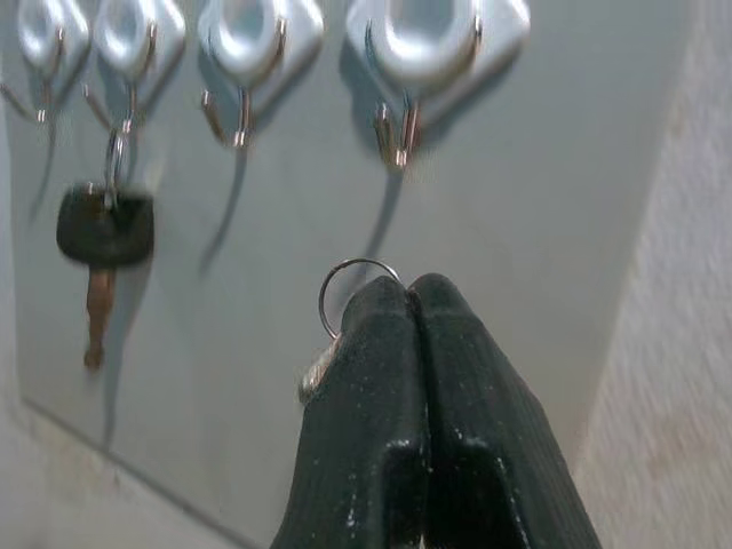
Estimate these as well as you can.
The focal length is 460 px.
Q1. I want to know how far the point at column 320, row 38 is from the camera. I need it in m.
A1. It's roughly 0.146 m from the lens.

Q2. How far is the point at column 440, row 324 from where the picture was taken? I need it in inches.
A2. Maybe 2.9 in.

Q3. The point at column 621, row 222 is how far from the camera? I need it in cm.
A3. I'd estimate 11.7 cm.

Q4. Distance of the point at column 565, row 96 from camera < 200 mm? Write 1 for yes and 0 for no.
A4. 1

